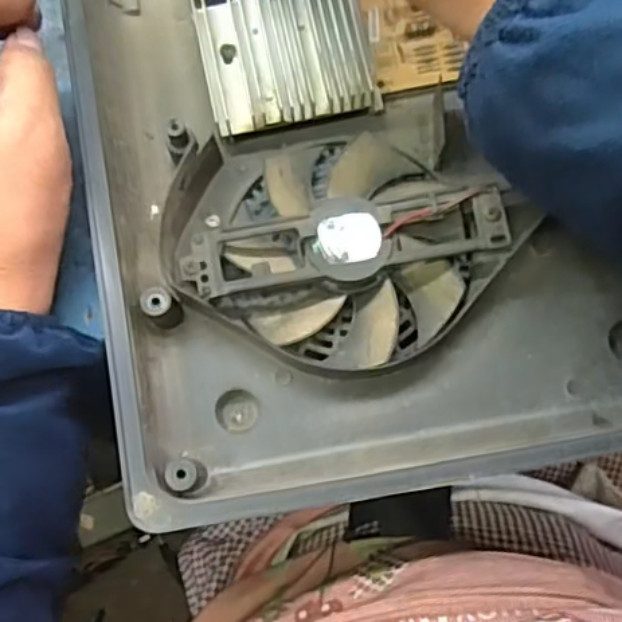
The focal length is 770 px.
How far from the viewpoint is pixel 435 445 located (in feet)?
1.101

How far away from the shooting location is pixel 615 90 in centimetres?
26.0

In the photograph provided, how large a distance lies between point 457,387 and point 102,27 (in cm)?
25.2

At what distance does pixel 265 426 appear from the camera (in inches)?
13.44

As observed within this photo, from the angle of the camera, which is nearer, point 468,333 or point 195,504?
point 195,504

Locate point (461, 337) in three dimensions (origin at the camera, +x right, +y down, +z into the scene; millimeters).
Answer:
(68, 13, 350)

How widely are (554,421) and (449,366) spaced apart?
0.169 ft

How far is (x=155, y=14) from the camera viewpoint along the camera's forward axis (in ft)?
1.342

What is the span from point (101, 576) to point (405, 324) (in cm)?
87.9

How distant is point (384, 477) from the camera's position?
1.025 ft

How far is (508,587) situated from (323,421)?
0.106 meters

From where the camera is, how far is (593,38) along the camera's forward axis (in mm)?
257

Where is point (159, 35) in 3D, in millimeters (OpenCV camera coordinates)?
(-78, -139, 406)

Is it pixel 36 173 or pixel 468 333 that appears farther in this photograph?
pixel 468 333

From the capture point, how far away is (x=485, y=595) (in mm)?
318

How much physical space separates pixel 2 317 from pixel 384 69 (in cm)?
21.6

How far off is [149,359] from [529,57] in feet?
0.640

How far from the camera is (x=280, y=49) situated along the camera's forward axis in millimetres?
379

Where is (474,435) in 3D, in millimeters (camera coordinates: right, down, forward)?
(72, 56, 338)

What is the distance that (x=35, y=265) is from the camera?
318mm
